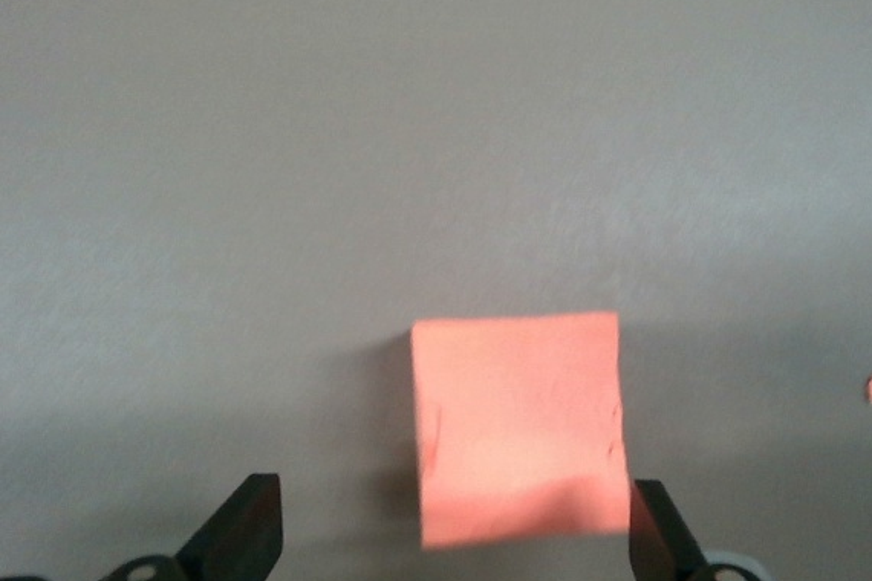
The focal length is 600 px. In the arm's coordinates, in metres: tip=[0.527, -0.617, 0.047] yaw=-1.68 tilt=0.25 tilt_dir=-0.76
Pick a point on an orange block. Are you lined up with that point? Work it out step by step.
Orange block: pixel (517, 404)
Going straight down, the gripper lands at: (457, 513)
Gap right in the picture ≈ 0.018 m
Gap up in the picture ≈ 0.030 m
Picture right, in the arm's axes = (cos(yaw), sin(yaw)) = (cos(-1.68), sin(-1.68)) = (-0.109, -0.994)
Picture up, in the arm's axes = (-sin(yaw), cos(yaw)) = (0.994, -0.109)
Move = gap right × picture right + gap up × picture up = 0.018 × (-0.109, -0.994) + 0.030 × (0.994, -0.109) = (0.028, -0.021) m
Goal = tip + move = (0.527, -0.617) + (0.028, -0.021) = (0.555, -0.638) m
Length of the move = √(0.028² + (-0.021)²) = 0.035 m
Lined up (within 0.02 m)? 0.035 ≥ 0.02, so no
